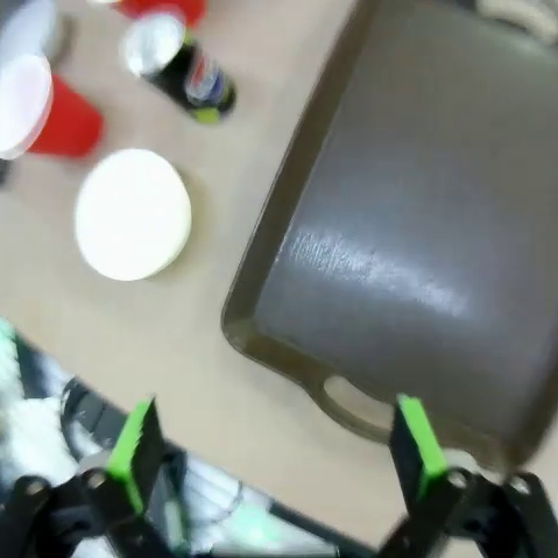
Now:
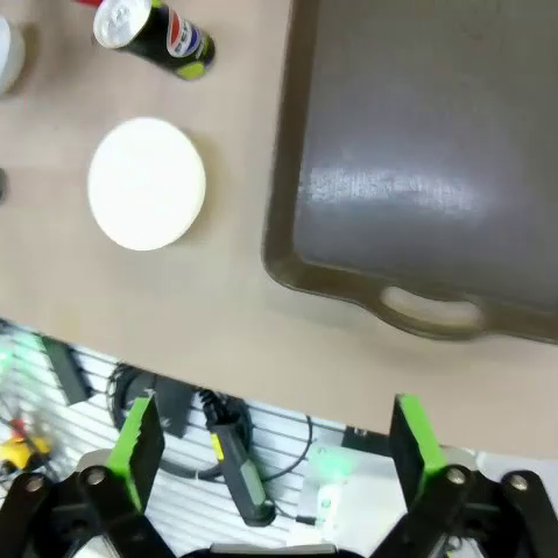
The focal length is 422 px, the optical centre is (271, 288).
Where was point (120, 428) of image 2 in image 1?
[64, 433]
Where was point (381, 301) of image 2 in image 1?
[324, 388]
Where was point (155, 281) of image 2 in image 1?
[121, 309]
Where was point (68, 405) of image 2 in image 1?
[24, 398]
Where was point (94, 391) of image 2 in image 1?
[51, 393]
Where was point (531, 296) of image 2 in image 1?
[479, 416]
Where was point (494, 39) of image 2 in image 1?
[506, 149]
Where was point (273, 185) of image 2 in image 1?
[247, 250]
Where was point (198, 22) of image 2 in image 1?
[228, 69]
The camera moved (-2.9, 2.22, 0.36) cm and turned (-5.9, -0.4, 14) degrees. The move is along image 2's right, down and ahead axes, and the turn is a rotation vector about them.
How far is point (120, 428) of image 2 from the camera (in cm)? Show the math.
Match in image 1: (64, 433)
Lens distortion: too large to triangulate
Depth by eye ≈ 63.3 cm
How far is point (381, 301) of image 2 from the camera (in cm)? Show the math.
Match in image 1: (324, 388)
Lens distortion: small
With the camera's turn undone = (324, 388) rotated by (5.9, 0.4, -14) degrees = (343, 328)
Disparity in x = 343 − 381 = -38 px
Pixels from centre = 343 − 271 = 72 px
Depth = (focal length × move right − pixels from centre × move ahead) ÷ disparity = (422 × (-2.9) − 72 × 0.36) ÷ (-38) = (-1223.8 − 25.92) ÷ (-38) = -1249.72 ÷ (-38) = 32.9 cm
